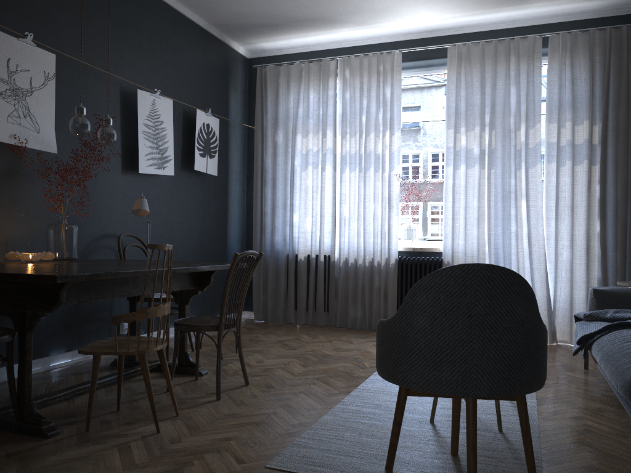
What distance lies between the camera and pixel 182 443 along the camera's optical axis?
7.68 ft

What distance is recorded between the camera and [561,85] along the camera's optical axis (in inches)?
191

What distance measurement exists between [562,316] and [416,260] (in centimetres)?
140

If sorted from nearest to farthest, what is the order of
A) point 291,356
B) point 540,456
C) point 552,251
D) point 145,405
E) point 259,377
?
point 540,456 → point 145,405 → point 259,377 → point 291,356 → point 552,251

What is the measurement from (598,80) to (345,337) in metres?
3.18

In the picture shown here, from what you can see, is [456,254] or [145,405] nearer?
[145,405]

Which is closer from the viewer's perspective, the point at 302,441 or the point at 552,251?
the point at 302,441

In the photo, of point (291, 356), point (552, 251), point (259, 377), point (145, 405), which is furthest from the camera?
point (552, 251)

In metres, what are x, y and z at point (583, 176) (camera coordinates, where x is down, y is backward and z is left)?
(-0.61, -4.82, -2.37)

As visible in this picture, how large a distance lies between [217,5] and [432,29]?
2.09m

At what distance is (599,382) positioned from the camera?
11.5 ft

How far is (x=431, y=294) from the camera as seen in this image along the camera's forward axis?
1.85 metres

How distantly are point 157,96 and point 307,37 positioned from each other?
1914 mm

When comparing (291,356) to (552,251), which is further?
(552,251)

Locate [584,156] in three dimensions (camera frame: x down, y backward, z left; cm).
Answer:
(-79, -482, -237)

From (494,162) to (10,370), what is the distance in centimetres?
421

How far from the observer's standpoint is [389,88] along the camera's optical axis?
5463 mm

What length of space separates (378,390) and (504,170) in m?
2.72

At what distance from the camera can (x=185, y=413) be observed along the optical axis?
2740 mm

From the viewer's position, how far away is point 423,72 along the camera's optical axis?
5680 millimetres

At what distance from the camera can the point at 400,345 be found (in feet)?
6.44

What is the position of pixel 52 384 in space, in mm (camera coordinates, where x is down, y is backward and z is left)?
(827, -3255, 1565)

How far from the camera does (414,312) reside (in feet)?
6.26
